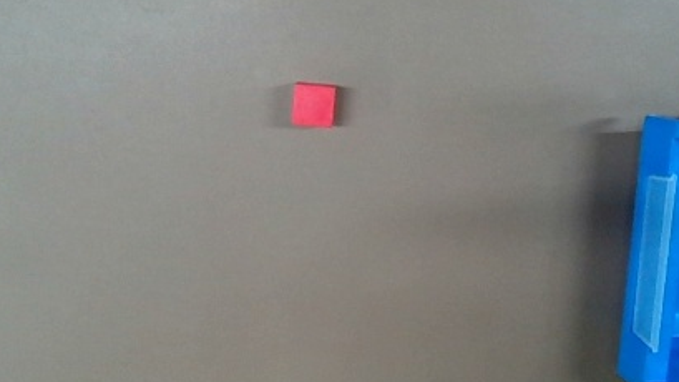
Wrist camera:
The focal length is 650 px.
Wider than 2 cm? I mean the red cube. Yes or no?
yes
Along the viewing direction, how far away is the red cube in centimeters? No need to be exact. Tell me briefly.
I'd say 56 cm.
